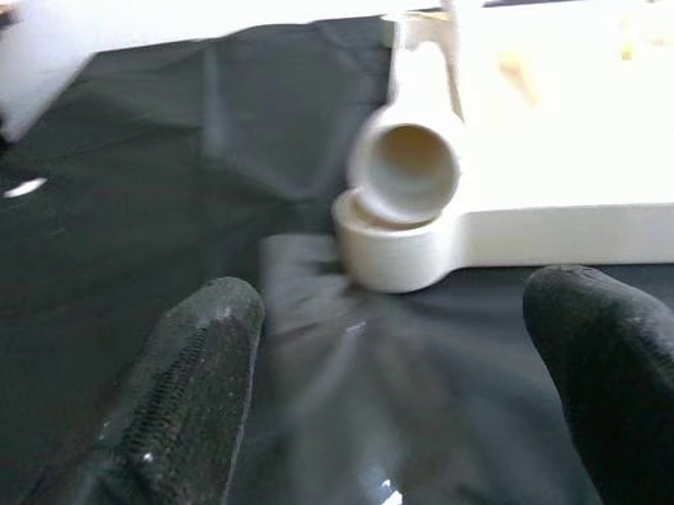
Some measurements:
[INFO] depth to pixel (x=604, y=445): 7.4 centimetres
[INFO] depth of pixel (x=17, y=100): 82.5 centimetres
[INFO] pixel (x=179, y=163) distance to camera: 41.9 centimetres
[INFO] more remote of pixel (x=668, y=354) and pixel (x=338, y=440): pixel (x=338, y=440)
[INFO] closer: pixel (x=210, y=45) or pixel (x=229, y=456): pixel (x=229, y=456)
